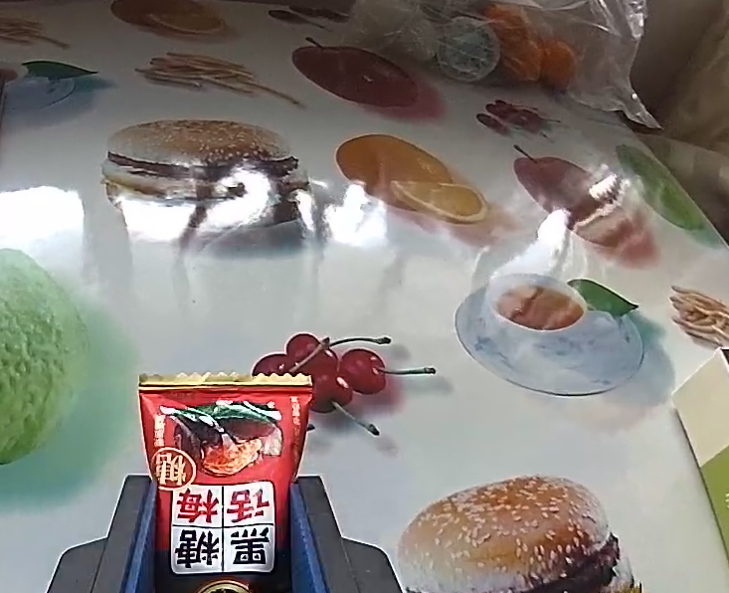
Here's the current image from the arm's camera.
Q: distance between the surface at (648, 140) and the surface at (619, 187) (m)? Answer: approx. 0.321 metres
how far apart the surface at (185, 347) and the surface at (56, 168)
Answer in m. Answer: approx. 0.111 metres
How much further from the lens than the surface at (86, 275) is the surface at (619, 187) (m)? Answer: approx. 0.185 metres
